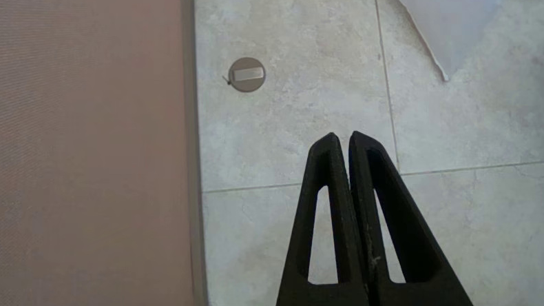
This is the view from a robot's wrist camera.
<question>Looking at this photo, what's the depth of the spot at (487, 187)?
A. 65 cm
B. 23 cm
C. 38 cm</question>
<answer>A</answer>
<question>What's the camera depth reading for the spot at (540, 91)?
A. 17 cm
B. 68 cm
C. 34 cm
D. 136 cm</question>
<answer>B</answer>
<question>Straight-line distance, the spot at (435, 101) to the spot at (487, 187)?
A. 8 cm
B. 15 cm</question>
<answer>B</answer>
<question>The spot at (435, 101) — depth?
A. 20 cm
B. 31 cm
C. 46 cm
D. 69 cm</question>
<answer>D</answer>
